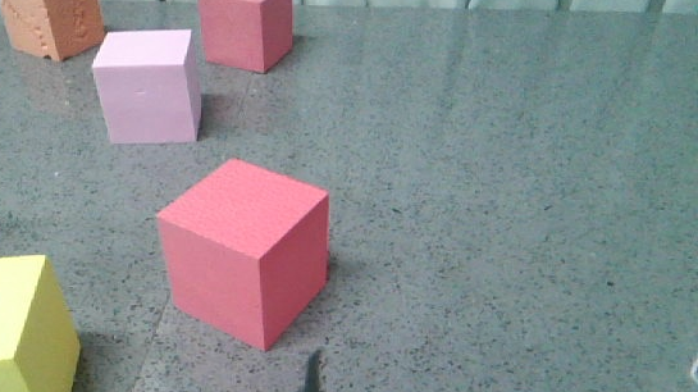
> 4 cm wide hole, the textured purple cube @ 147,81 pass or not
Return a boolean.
false
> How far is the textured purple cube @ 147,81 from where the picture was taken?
Approximately 432 mm.
